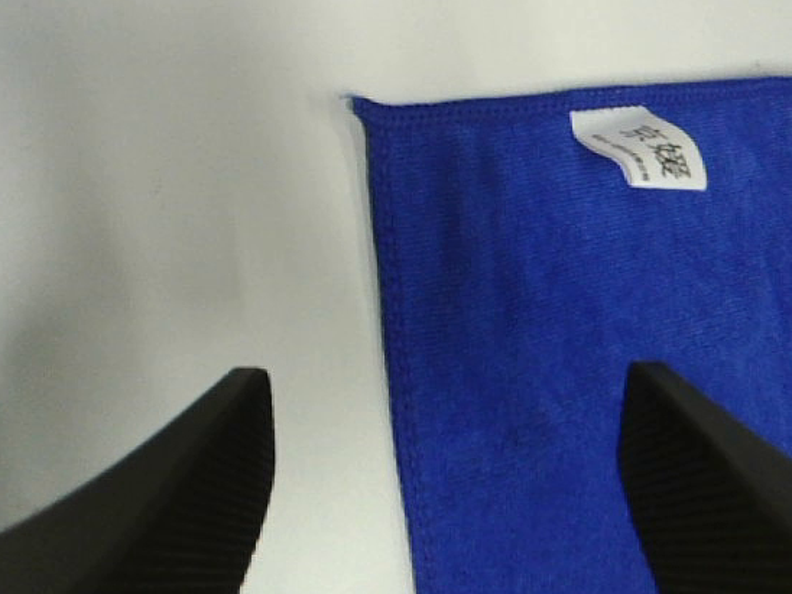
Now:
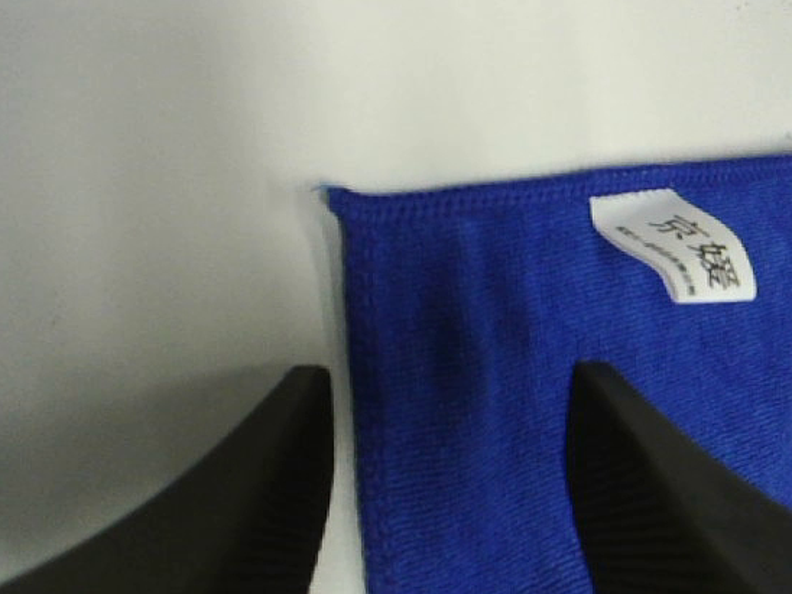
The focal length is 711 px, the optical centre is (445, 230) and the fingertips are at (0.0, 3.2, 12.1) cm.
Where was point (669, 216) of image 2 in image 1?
[638, 125]
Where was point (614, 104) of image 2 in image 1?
[592, 35]
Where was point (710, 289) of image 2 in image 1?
[662, 177]
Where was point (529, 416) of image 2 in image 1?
[521, 288]
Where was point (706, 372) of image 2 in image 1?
[678, 263]
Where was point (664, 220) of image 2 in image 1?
[632, 129]
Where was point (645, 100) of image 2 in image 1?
[620, 32]
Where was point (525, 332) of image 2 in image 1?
[516, 220]
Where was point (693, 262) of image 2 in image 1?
[649, 156]
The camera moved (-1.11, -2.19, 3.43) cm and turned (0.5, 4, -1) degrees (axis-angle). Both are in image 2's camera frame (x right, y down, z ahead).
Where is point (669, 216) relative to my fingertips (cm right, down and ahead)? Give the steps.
In image 1: (638, 125)
Lens distortion: small
Corrected for the turn = (638, 125) rotated by (-0.5, -4, 1) degrees = (587, 136)
Parallax in x = 587 - 669 = -82 px
Pixels from centre = 587 - 445 = 142 px
Depth = (focal length · move right - pixels from centre · move ahead) / parallax = (711 · (-1.11) - 142 · 3.43) / (-82) = (-789.21 - 487.06) / (-82) = -1276.27 / (-82) = 15.6 cm
Right of the camera = (x - centre x) · depth / focal length = (669 - 445) · 15.6 / 711 = 4.9 cm
Down from the camera = (y - centre y) · depth / focal length = (216 - 230) · 15.6 / 711 = -0.3 cm
From the fingertips = (right, down, depth) - fingertips = (4.9, -0.3, 15.6) - (0.0, 3.2, 12.1) = (4.9, -3.5, 3.5) cm
Would the fingertips close on that exact spot? no
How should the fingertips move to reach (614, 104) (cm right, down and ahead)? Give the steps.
In image 1: (592, 35)
Lens distortion: small
Corrected for the turn = (592, 35) rotated by (-0.5, -4, 1) degrees = (544, 46)
Parallax in x = 544 - 614 = -70 px
Pixels from centre = 544 - 445 = 99 px
Depth = (focal length · move right - pixels from centre · move ahead) / parallax = (711 · (-1.11) - 99 · 3.43) / (-70) = (-789.21 - 339.57) / (-70) = -1128.78 / (-70) = 16.1 cm
Right of the camera = (x - centre x) · depth / focal length = (614 - 445) · 16.1 / 711 = 3.8 cm
Down from the camera = (y - centre y) · depth / focal length = (104 - 230) · 16.1 / 711 = -2.9 cm
From the fingertips = (right, down, depth) - fingertips = (3.8, -2.9, 16.1) - (0.0, 3.2, 12.1) = (3.8, -6.1, 4.0) cm
Would the fingertips close on that exact spot? no
